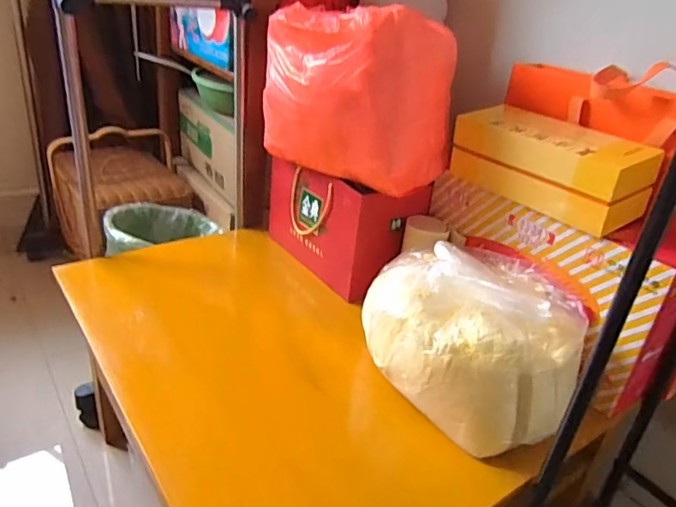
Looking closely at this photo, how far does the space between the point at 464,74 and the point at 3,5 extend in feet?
4.446

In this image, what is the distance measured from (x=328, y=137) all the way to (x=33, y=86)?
1.165 meters

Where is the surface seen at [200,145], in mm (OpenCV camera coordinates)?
(-379, -300, 1487)

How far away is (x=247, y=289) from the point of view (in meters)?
1.005

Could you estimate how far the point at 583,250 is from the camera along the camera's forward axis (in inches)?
30.42

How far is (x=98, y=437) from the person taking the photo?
119.3 cm

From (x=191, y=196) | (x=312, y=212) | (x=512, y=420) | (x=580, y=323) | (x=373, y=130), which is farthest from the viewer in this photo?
(x=191, y=196)

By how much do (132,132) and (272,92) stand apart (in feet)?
2.459

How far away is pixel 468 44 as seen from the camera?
112.1cm

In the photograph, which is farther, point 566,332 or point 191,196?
point 191,196

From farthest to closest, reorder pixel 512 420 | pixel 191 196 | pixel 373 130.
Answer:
pixel 191 196, pixel 373 130, pixel 512 420

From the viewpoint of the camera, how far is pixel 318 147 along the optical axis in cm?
90.8

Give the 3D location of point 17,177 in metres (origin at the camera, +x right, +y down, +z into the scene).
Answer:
(-1.069, -0.253, 1.794)

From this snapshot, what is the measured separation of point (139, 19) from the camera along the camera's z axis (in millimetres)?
1589

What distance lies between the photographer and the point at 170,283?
97.8 cm

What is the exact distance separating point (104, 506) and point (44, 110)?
113.6 cm

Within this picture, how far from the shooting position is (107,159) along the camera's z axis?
1.630m

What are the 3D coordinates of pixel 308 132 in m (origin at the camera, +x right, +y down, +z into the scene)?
(-0.050, -0.203, 0.898)

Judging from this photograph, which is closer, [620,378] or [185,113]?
[620,378]

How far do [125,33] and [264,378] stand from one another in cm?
129.3

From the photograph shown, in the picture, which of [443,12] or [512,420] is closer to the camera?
[512,420]

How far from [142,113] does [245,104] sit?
776 mm

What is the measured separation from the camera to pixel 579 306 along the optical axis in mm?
780
